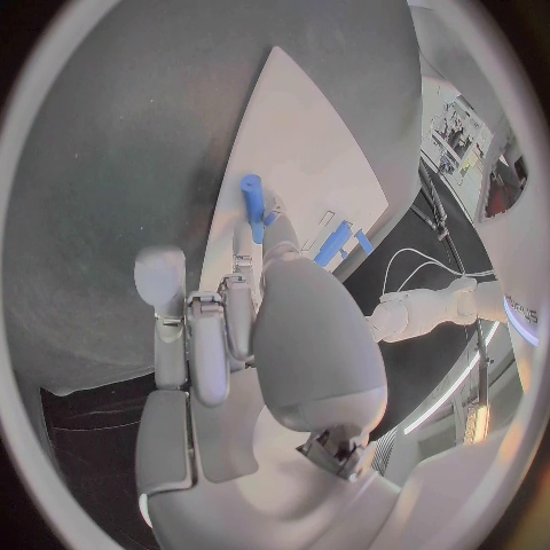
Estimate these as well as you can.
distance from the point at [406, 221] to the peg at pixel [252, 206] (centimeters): 81.8
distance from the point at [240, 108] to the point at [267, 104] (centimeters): 1.5
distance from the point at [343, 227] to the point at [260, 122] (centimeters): 14.7
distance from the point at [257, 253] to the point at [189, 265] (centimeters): 7.2
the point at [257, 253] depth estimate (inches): 6.7
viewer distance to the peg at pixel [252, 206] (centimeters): 10.5
